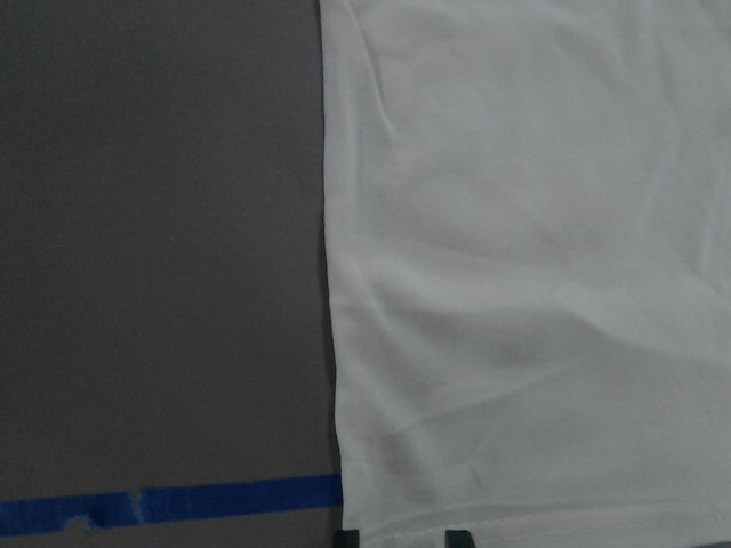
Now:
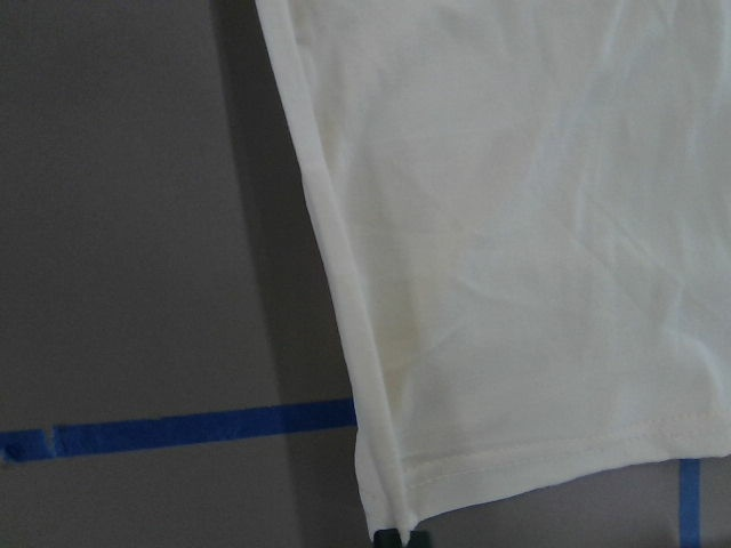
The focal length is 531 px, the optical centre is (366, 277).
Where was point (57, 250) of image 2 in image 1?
[152, 297]
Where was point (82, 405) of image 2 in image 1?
[172, 467]
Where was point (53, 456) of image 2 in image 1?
[139, 521]
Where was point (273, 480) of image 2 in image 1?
out of view
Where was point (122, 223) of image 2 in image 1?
[221, 268]
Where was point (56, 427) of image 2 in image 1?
[144, 490]
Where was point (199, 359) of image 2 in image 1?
[297, 416]
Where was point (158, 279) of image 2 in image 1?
[256, 329]
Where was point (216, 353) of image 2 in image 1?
[315, 410]
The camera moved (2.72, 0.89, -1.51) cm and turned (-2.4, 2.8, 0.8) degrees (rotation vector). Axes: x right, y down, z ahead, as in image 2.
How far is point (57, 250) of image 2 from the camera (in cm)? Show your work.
Same point in image 1: (152, 297)
Lens distortion: small
Without the rotation = (152, 297) rotated by (2.4, -2.8, -0.8) degrees = (122, 278)
Shift in x = 122 − 57 = 65 px
Pixels from centre = 122 − 366 = -244 px
Depth = (focal length × move right − pixels from centre × move ahead) / shift = (531 × 2.72 − (-244) × (-1.51)) / 65 = (1444.32 − 368.44) / 65 = 1075.88 / 65 = 16.6 cm
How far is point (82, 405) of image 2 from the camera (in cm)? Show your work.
Same point in image 1: (172, 467)
Lens distortion: small
Without the rotation = (172, 467) rotated by (2.4, -2.8, -0.8) degrees = (148, 448)
Shift in x = 148 − 82 = 66 px
Pixels from centre = 148 − 366 = -218 px
Depth = (focal length × move right − pixels from centre × move ahead) / shift = (531 × 2.72 − (-218) × (-1.51)) / 66 = (1444.32 − 329.18) / 66 = 1115.14 / 66 = 16.9 cm
